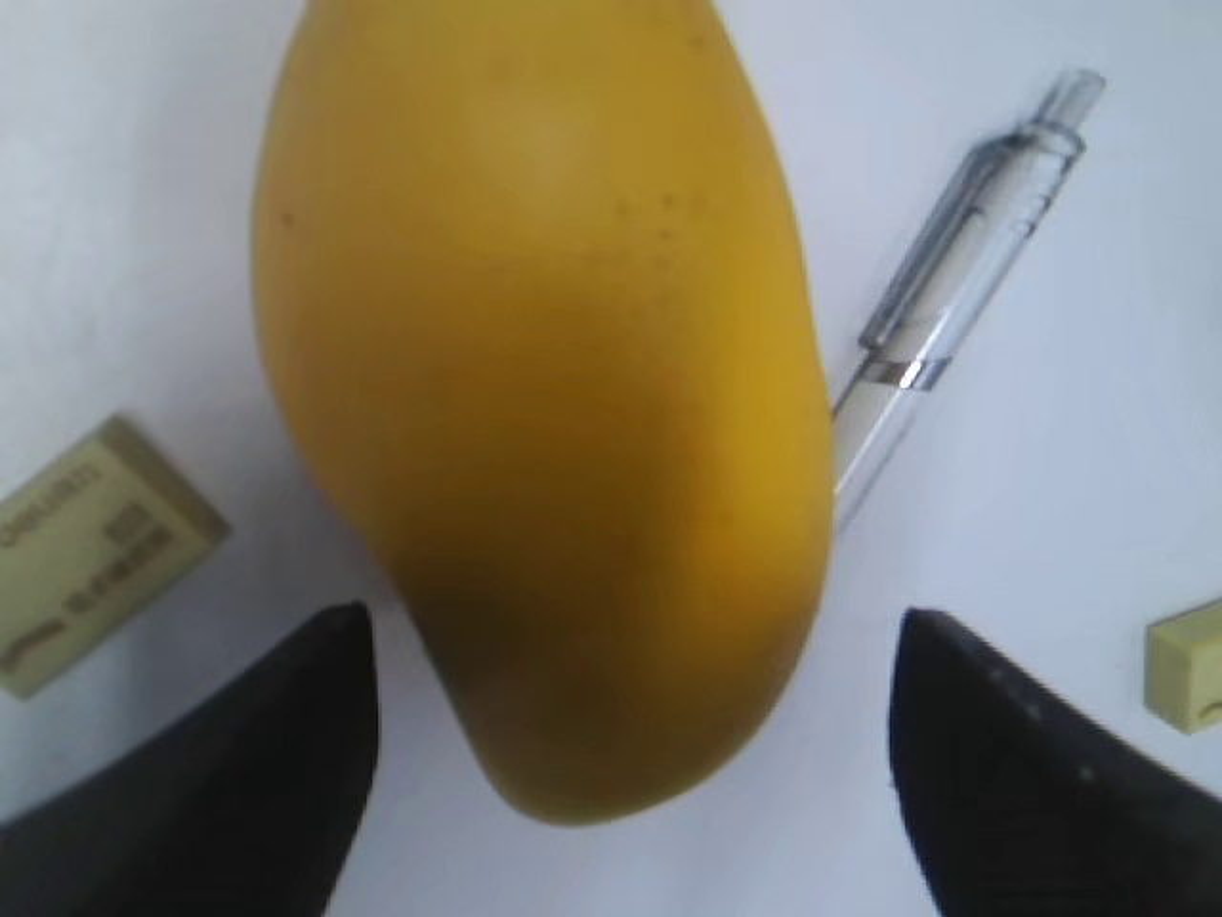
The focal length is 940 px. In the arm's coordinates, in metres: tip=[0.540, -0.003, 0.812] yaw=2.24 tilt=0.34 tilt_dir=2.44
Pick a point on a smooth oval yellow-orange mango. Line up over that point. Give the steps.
Smooth oval yellow-orange mango: pixel (541, 352)
Going straight down, the gripper lands at: (629, 670)
Gap right in the picture ~ -0.014 m
Gap up in the picture ~ 0.045 m
Picture right, in the arm's axes = (cos(yaw), sin(yaw)) = (cos(2.24), sin(2.24)) = (-0.620, 0.784)
Picture up, in the arm's axes = (-sin(yaw), cos(yaw)) = (-0.784, -0.620)
Move = gap right * picture right + gap up * picture up = -0.014 * (-0.620, 0.784) + 0.045 * (-0.784, -0.620) = (-0.027, -0.039) m
Target = tip + move = (0.540, -0.003) + (-0.027, -0.039) = (0.513, -0.042) m
Length of the move = sqrt((-0.027)**2 + (-0.039)**2) = 0.047 m
Lined up before the move (within 0.02 m)? 0.047 >= 0.02, so no
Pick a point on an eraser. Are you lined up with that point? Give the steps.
Eraser: pixel (107, 526)
Going straight down, the gripper lands at: (629, 670)
Gap right in the picture ~ -0.060 m
Gap up in the picture ~ 0.017 m
Picture right, in the arm's axes = (cos(yaw), sin(yaw)) = (cos(2.24), sin(2.24)) = (-0.620, 0.784)
Picture up, in the arm's axes = (-sin(yaw), cos(yaw)) = (-0.784, -0.620)
Move = gap right * picture right + gap up * picture up = -0.060 * (-0.620, 0.784) + 0.017 * (-0.784, -0.620) = (0.024, -0.058) m
Target = tip + move = (0.540, -0.003) + (0.024, -0.058) = (0.564, -0.061) m
Length of the move = sqrt(0.024**2 + (-0.058)**2) = 0.063 m
Lined up (within 0.02 m)? 0.063 >= 0.02, so no
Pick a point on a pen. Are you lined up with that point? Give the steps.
Pen: pixel (999, 195)
Going straight down, the gripper lands at: (629, 670)
Gap right in the picture ~ 0.071 m
Gap up in the picture ~ 0.056 m
Picture right, in the arm's axes = (cos(yaw), sin(yaw)) = (cos(2.24), sin(2.24)) = (-0.620, 0.784)
Picture up, in the arm's axes = (-sin(yaw), cos(yaw)) = (-0.784, -0.620)
Move = gap right * picture right + gap up * picture up = 0.071 * (-0.620, 0.784) + 0.056 * (-0.784, -0.620) = (-0.088, 0.021) m
Target = tip + move = (0.540, -0.003) + (-0.088, 0.021) = (0.452, 0.018) m
Length of the move = sqrt((-0.088)**2 + 0.021**2) = 0.090 m
Lined up (within 0.02 m)? 0.090 >= 0.02, so no
